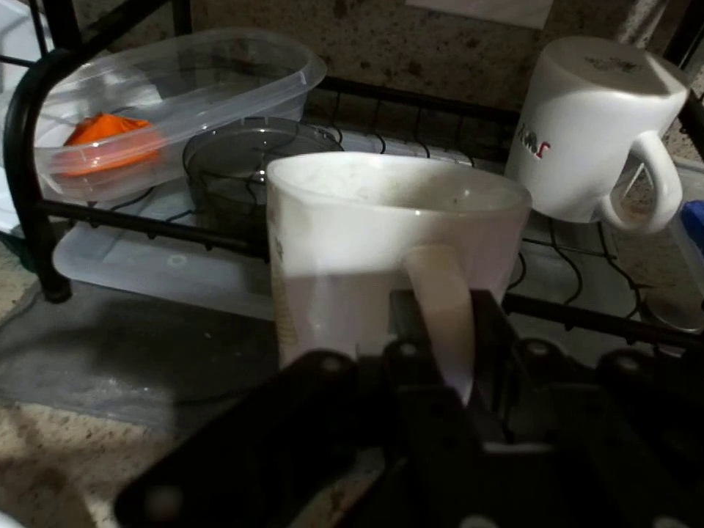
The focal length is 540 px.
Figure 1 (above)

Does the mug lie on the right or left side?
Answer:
Right
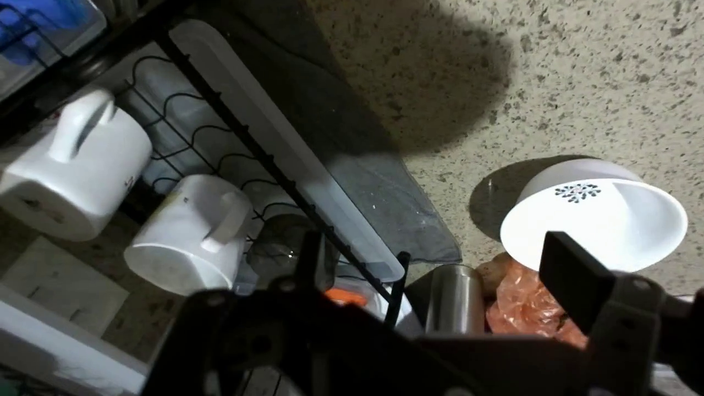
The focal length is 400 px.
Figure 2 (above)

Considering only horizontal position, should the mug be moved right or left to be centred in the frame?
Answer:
Right
